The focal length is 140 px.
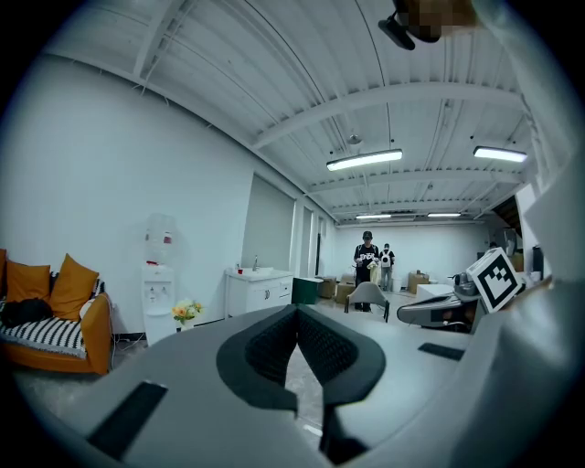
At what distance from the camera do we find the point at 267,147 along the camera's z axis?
7.134 feet

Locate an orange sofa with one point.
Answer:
[54,328]

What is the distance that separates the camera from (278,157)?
243.4 centimetres

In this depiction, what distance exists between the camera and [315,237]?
14.340 feet

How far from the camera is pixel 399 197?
3413mm

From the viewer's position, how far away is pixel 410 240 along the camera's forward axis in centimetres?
417.7

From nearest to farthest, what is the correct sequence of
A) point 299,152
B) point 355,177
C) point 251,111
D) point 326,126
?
1. point 251,111
2. point 326,126
3. point 299,152
4. point 355,177

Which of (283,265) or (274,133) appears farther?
(283,265)

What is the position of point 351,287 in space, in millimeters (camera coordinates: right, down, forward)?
(1339, 1231, 2995)

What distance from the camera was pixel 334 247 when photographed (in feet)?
17.53

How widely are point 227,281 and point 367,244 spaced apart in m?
2.45

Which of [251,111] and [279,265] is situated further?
[279,265]

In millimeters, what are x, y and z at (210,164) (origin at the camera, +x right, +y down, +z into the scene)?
(-1119, -941, 1575)

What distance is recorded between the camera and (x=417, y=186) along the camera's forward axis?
8.865 feet

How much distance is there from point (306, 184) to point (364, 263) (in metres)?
2.27

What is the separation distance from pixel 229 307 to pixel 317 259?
11.076 ft

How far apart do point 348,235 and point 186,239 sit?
5087mm

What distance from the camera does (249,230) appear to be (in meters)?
2.26
